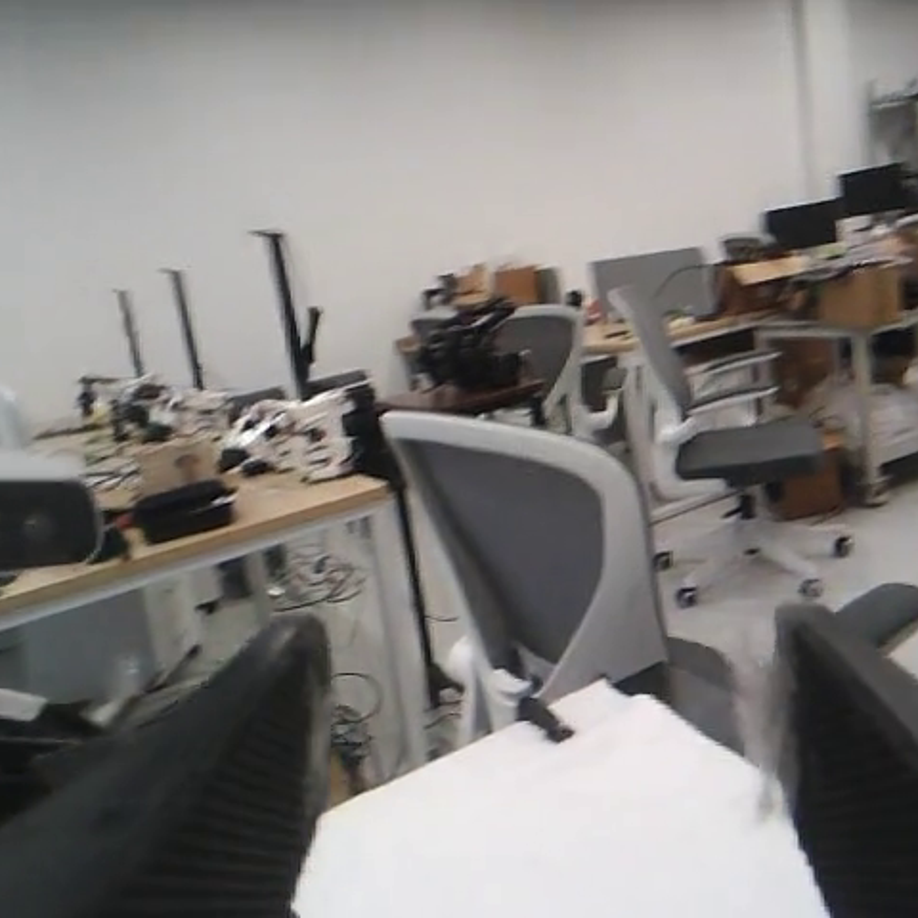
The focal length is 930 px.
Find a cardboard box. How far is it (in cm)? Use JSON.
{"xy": [861, 297], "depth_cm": 341.7}
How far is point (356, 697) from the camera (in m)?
2.604
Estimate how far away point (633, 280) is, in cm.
420.5
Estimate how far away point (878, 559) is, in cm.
294.1
